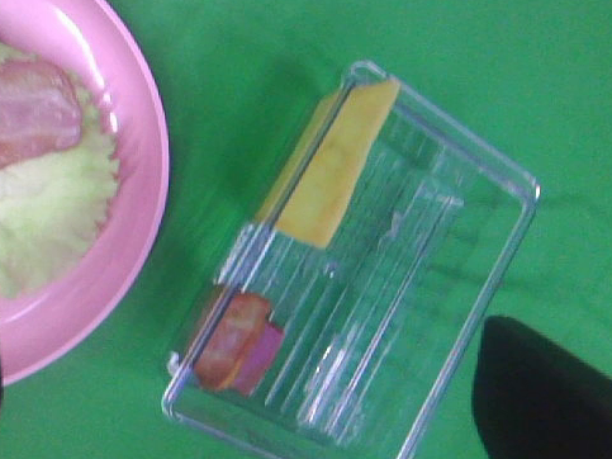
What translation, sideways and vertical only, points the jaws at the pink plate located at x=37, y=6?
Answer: left by 8.8 centimeters, then up by 4.8 centimeters
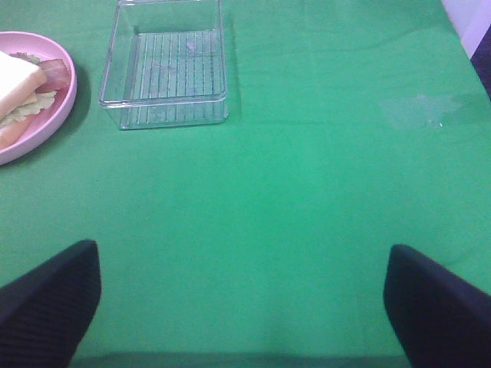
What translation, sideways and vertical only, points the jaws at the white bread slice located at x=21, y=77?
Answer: left by 24.3 centimeters, then up by 1.5 centimeters
